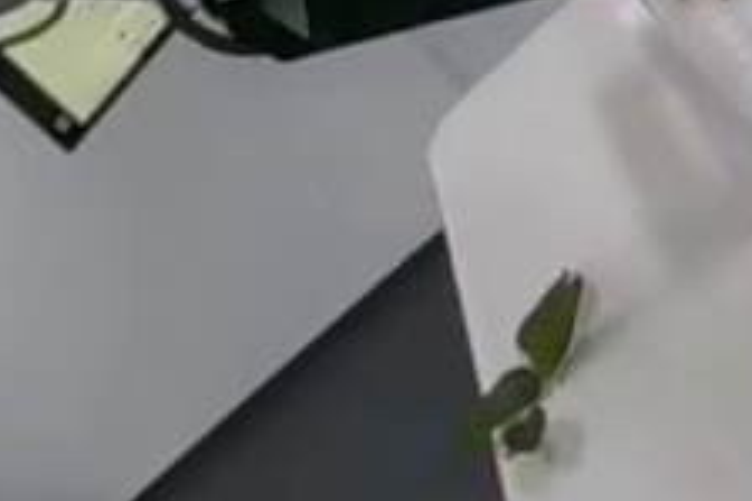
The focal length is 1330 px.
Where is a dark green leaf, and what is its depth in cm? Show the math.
Location: (548, 334)
Opposite edges: (531, 365), (579, 280)
Apparent size = sqrt((579 - 531)^2 + (365 - 280)^2) = 98 px
Physical size: about 5.7 cm
Depth = focal length * physical size / apparent size = 1330 * 5.7 / 98 = 77.4 cm
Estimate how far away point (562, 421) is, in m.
0.711
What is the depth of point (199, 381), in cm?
294.9
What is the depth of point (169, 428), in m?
3.019
